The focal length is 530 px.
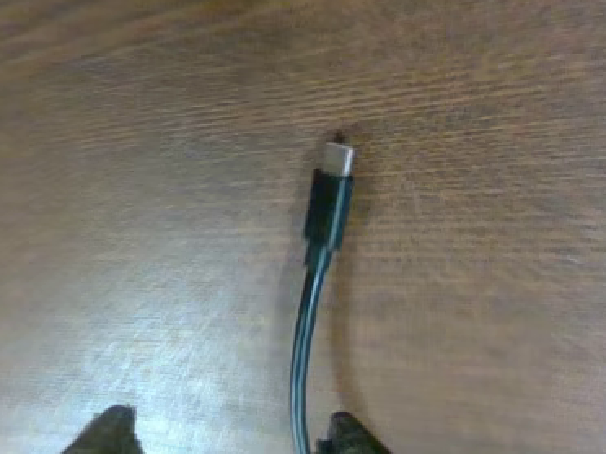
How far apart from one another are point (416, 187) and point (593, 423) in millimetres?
75

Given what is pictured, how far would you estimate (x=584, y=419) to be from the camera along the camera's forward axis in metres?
0.144

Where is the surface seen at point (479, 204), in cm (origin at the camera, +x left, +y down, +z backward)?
(-4.2, -0.5, -13.6)

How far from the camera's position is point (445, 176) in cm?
13.6

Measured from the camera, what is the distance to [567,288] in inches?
5.31

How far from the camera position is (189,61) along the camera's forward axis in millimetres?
149

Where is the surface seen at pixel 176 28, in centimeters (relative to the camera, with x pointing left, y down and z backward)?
(3.6, -5.6, -14.8)

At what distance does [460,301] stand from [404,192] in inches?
1.28

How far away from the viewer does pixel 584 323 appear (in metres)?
0.136

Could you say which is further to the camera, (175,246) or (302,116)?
(175,246)

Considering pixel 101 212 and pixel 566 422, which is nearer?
pixel 566 422

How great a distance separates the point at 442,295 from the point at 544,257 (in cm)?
2.6

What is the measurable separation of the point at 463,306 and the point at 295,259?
0.155 feet

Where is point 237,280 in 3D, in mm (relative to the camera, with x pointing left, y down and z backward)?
(21, 17, -167)

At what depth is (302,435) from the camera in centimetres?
16.5

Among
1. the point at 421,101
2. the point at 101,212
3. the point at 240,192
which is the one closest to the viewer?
the point at 421,101

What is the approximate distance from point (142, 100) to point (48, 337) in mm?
115

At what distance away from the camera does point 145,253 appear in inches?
6.96

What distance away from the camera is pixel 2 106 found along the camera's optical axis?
0.179 meters

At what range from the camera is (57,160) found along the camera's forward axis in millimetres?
178

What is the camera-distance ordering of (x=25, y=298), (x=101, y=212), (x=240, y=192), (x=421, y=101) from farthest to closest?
(x=25, y=298), (x=101, y=212), (x=240, y=192), (x=421, y=101)

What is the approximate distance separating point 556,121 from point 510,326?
5.2cm

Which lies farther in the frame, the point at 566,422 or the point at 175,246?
the point at 175,246
